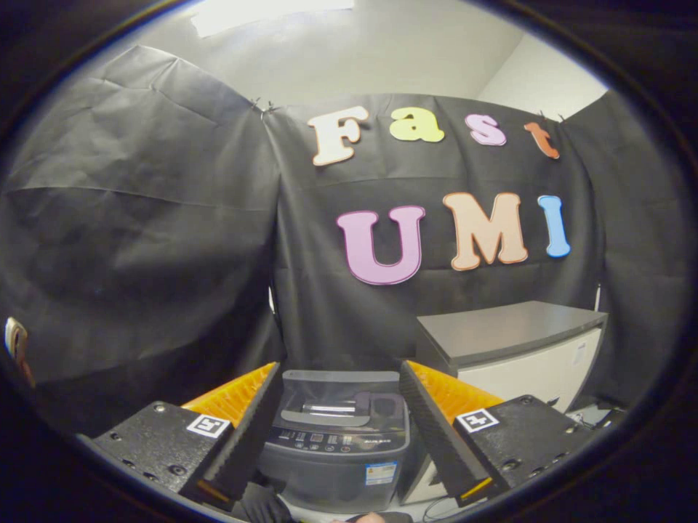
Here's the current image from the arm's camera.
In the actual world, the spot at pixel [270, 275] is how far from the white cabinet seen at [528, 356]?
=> 76.5 cm
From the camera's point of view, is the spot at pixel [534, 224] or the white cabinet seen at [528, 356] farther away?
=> the spot at pixel [534, 224]
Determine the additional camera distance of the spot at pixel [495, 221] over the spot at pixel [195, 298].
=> 28.9 cm
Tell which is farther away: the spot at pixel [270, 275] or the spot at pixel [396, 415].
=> the spot at pixel [270, 275]
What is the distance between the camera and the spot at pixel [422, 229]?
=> 77.9 cm
